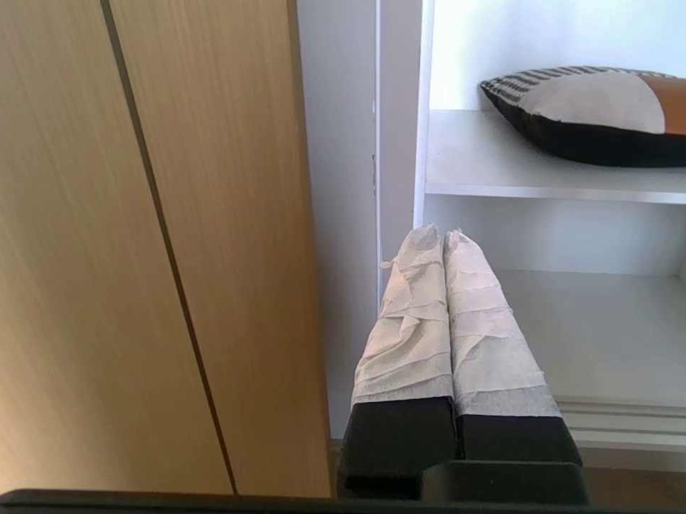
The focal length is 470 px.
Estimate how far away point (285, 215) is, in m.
0.58
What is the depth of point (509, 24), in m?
0.98
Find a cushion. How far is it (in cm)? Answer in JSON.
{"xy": [639, 114], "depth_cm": 69.5}
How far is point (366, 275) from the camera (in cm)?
72.7
